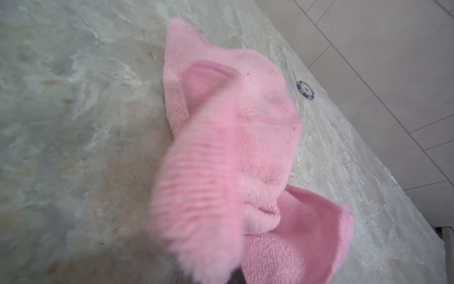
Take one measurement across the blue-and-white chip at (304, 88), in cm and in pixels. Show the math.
True span ≈ 4.2 cm
Edge pixels: (298, 80), (312, 99)
Span in the image = √((312 − 298)² + (99 − 80)²) = 24 px
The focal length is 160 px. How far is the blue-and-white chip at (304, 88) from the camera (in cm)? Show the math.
Depth = focal length × true span / span in the image = 160 × 4.2 / 24 = 28.0 cm
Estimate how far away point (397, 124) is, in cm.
30.8
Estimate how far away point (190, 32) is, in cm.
19.7
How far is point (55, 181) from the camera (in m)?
0.087
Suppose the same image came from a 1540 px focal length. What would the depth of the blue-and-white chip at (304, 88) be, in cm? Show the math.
Depth = focal length × true span / span in the image = 1540 × 4.2 / 24 = 269.5 cm
